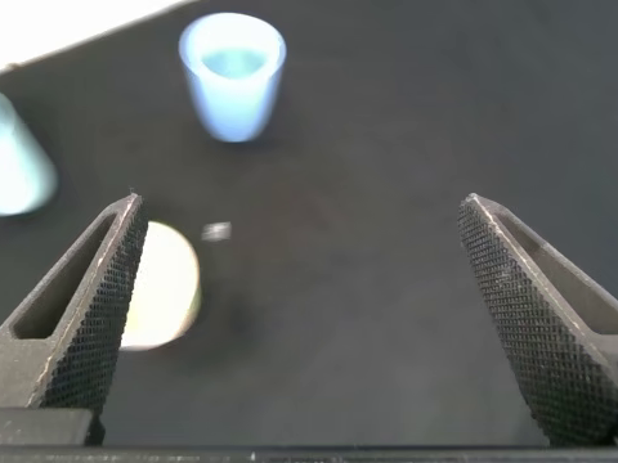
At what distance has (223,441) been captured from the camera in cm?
31.5

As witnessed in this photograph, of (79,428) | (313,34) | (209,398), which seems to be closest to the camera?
(79,428)

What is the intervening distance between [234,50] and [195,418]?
307 millimetres

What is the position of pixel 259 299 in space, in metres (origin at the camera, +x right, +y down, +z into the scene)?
(-0.044, 0.059, 0.362)

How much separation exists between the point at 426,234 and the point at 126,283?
350mm

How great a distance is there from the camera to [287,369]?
343 millimetres

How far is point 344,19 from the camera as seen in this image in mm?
517

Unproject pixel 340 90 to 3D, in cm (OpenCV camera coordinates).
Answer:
(3.4, -15.7, 47.0)

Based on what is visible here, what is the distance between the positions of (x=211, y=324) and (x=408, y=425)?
0.587 feet

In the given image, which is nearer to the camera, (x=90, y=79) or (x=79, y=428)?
(x=79, y=428)

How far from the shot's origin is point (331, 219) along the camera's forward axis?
40.4cm

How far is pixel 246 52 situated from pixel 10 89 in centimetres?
26.7

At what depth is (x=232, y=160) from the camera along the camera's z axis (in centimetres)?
41.3

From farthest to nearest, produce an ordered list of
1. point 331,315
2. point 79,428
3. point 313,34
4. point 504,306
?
point 313,34, point 331,315, point 504,306, point 79,428

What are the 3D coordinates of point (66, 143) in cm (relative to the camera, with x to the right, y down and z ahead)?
(-24.3, -8.9, 39.2)

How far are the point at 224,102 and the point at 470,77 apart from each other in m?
0.31

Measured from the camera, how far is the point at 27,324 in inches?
2.95

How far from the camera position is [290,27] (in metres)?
0.50

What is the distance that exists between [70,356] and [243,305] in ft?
0.95

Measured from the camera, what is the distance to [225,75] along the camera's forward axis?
0.36m

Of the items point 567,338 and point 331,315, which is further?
point 331,315

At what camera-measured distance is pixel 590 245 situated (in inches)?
17.27

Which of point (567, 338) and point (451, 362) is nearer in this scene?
point (567, 338)
